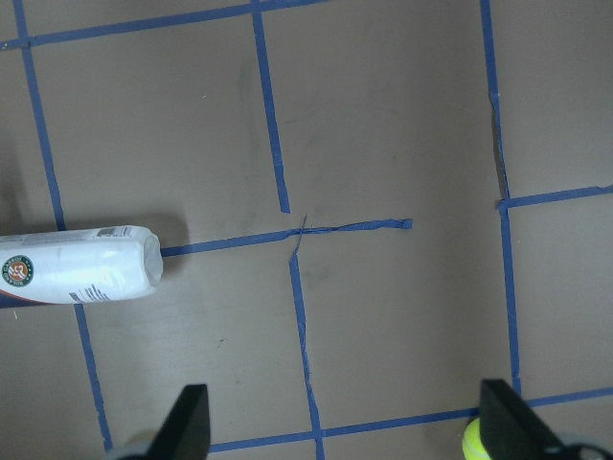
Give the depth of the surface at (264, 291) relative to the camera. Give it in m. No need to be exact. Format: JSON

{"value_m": 0.50}

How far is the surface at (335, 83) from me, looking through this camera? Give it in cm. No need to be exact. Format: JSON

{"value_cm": 47}

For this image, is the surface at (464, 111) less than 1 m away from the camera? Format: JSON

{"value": true}

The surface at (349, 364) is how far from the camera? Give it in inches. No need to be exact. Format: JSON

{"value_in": 20}

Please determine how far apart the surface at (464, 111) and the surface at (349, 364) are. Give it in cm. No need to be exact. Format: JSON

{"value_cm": 31}

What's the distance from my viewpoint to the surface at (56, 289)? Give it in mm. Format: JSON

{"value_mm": 432}

